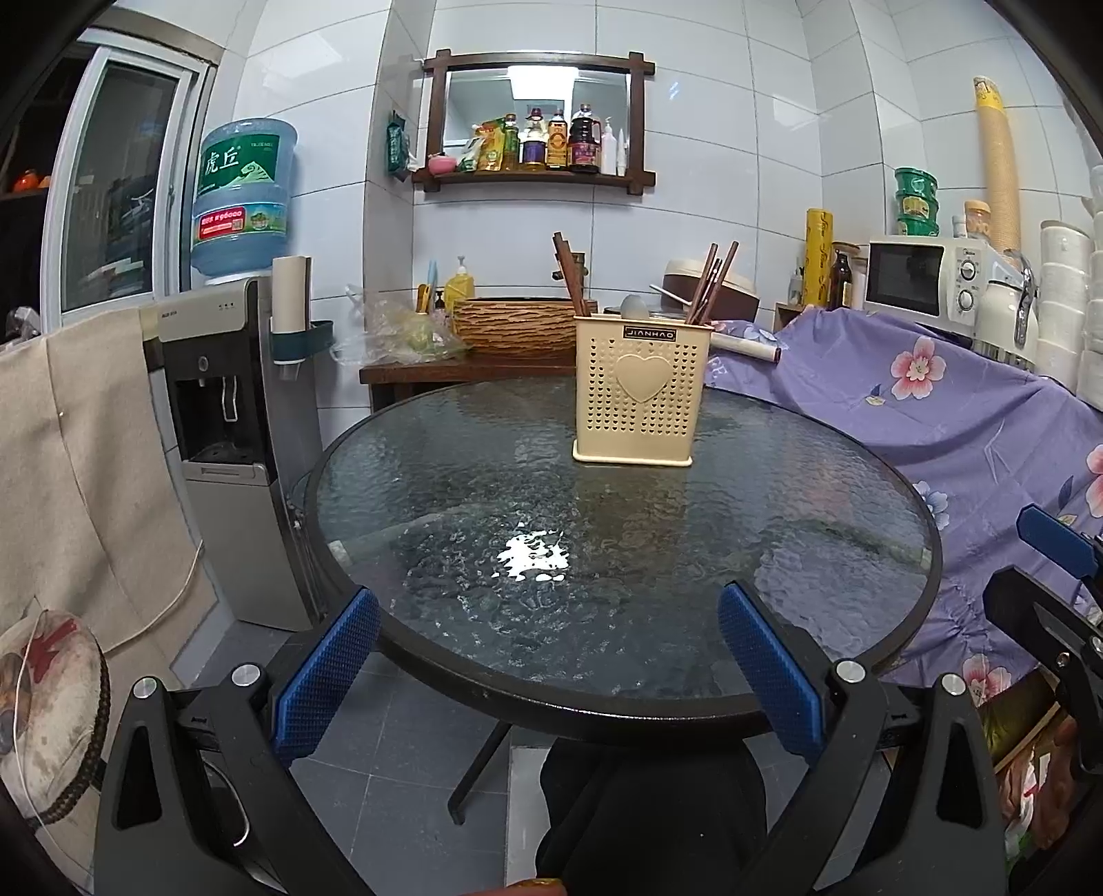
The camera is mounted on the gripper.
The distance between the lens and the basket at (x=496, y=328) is 95.5 cm.
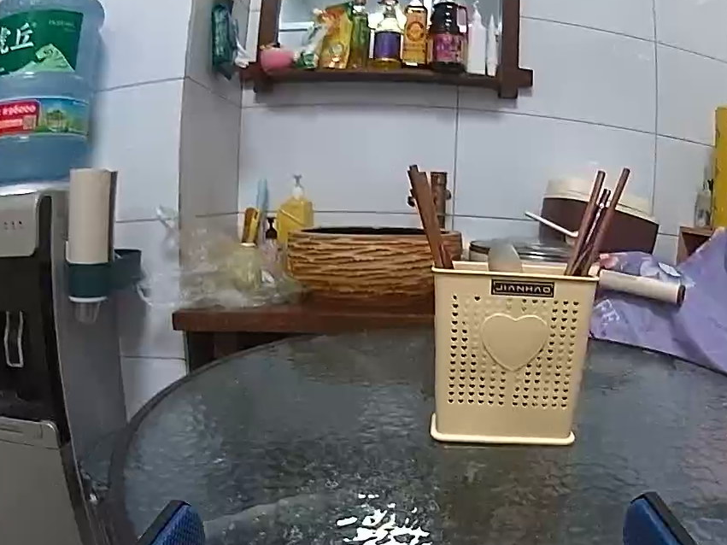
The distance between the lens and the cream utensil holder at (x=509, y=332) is 44.0 cm.
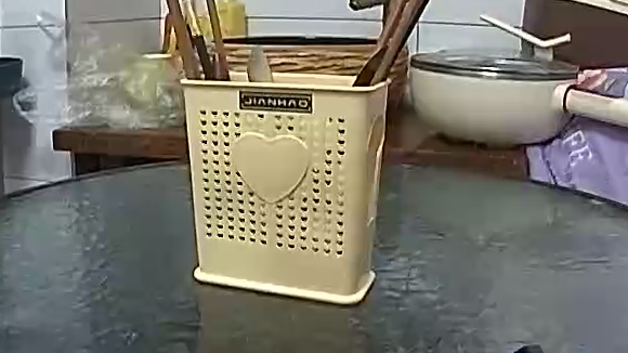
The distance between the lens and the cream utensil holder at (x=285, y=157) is 46.1 cm.
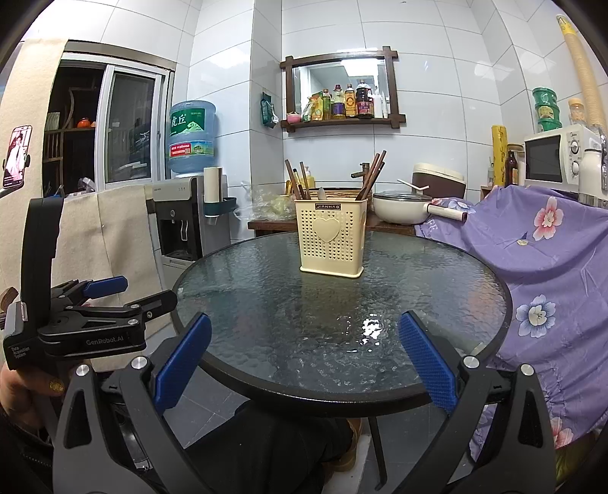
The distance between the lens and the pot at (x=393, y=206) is 92.2 cm.
